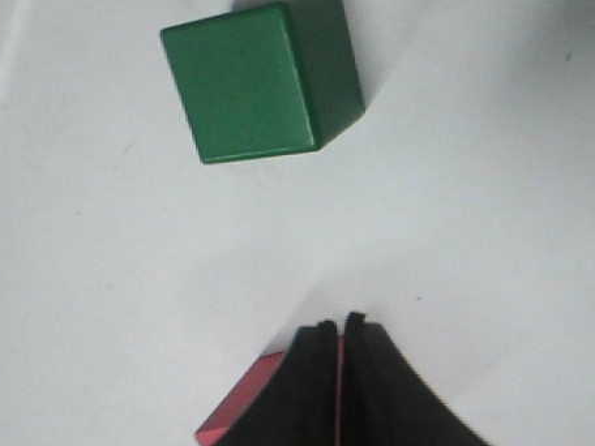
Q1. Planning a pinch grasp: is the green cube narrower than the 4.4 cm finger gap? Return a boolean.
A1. False

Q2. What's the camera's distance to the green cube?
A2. Around 20.8 cm

